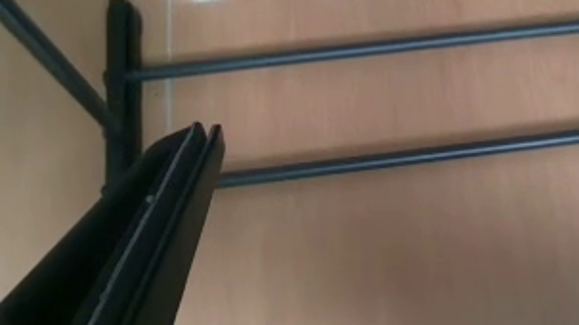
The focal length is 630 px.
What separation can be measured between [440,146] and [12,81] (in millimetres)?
602

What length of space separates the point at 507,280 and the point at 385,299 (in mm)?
152

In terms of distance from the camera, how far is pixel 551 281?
2.388ft

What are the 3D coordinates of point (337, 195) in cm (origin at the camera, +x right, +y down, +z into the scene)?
(6.3, 4.2, 81.4)

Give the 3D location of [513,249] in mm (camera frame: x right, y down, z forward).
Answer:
(277, 108, 751)

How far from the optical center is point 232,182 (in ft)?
2.715

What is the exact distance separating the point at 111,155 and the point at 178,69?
0.496 ft

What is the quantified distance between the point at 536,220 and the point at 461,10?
1.092ft

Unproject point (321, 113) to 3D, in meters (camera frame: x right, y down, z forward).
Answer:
(0.046, -0.068, 0.862)

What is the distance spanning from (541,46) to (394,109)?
234 millimetres

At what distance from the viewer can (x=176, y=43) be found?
36.97 inches

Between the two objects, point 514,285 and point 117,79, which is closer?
point 514,285

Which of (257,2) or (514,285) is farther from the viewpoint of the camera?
(257,2)

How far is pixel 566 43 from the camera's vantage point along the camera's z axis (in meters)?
0.848

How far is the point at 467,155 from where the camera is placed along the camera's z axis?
799 mm

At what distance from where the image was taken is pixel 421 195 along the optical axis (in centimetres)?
79.6

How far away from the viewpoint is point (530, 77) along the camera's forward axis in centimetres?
83.7

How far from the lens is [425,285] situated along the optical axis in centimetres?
75.2

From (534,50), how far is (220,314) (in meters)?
0.552

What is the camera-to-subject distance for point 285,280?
78.2 centimetres
